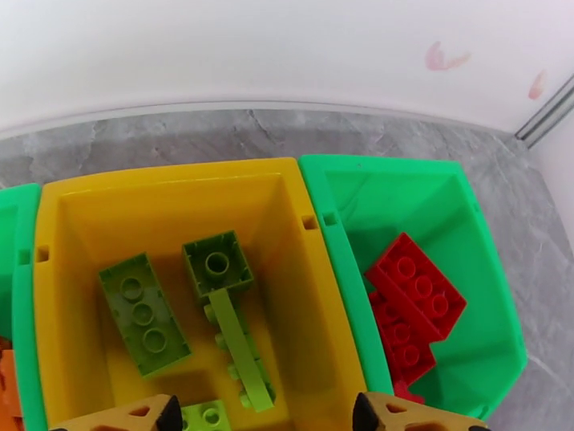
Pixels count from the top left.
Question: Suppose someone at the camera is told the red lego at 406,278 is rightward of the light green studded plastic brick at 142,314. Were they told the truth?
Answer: Yes.

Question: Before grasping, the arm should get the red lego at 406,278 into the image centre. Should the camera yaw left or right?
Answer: Right.

